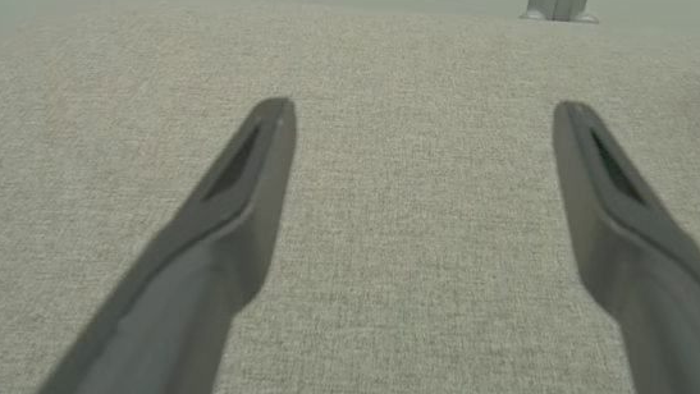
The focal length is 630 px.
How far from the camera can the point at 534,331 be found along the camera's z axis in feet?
0.775

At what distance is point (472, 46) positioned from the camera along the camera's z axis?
0.400 m

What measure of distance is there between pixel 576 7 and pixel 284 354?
0.677m

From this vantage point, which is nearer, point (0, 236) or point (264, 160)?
point (264, 160)

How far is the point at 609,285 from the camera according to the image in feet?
0.271

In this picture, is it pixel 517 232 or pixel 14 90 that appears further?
pixel 14 90

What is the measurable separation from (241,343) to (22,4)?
2.438 ft

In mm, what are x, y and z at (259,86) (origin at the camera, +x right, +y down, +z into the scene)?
(-51, -64, 358)

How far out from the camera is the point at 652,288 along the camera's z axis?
0.073 meters

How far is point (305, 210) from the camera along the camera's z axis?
0.926 feet

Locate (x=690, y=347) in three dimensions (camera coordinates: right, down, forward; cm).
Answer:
(3.6, 1.6, 6.6)

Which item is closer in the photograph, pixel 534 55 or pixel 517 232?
pixel 517 232

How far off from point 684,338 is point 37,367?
0.726 ft

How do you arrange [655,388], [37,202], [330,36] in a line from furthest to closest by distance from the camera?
1. [330,36]
2. [37,202]
3. [655,388]

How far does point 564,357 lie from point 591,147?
0.156 meters

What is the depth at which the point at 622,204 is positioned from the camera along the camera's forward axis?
0.269 feet

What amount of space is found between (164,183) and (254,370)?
109 mm

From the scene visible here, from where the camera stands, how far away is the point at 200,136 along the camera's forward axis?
0.325 meters

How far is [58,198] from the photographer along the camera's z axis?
0.295 meters

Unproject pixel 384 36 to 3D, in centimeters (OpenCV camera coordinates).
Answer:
(2.4, -10.8, 41.1)

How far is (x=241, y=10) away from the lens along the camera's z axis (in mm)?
454

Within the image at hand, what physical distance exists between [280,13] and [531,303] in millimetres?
295

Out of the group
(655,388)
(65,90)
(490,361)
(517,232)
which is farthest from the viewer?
(65,90)
